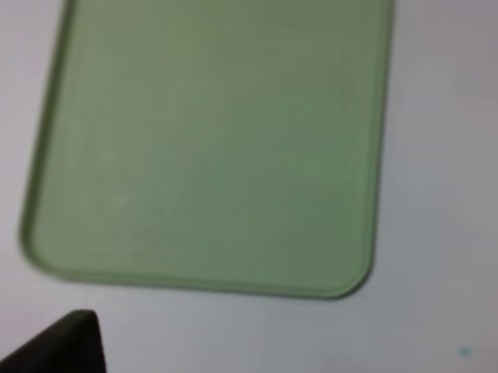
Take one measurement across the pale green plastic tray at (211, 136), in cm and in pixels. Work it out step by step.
Real size ≈ 26.7 cm
Opposite edges: (42, 126), (379, 150)
Apparent size = √((379 − 42)² + (150 − 126)²) = 338 px
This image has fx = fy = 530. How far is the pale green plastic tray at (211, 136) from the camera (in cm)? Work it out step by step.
Distance from the camera = focal length × real size / apparent size = 530 × 26.7 / 338 = 41.9 cm
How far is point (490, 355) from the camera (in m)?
0.401
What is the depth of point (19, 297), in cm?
40.5
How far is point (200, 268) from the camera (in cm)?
40.7
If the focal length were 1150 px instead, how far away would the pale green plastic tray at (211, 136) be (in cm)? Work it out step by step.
Distance from the camera = focal length × real size / apparent size = 1150 × 26.7 / 338 = 90.8 cm
